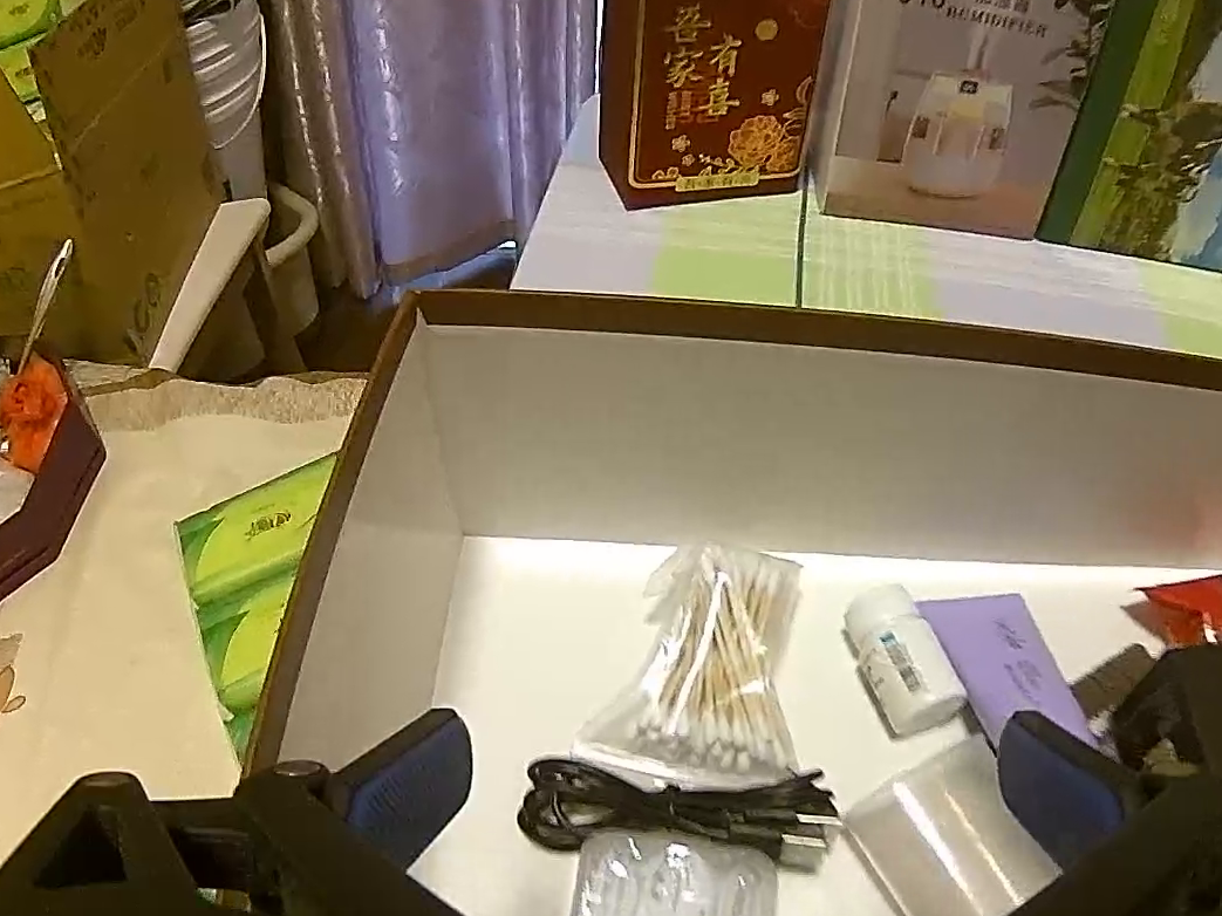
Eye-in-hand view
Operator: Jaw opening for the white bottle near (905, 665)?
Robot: 2.8 centimetres
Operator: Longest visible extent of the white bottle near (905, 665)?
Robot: 5.2 centimetres
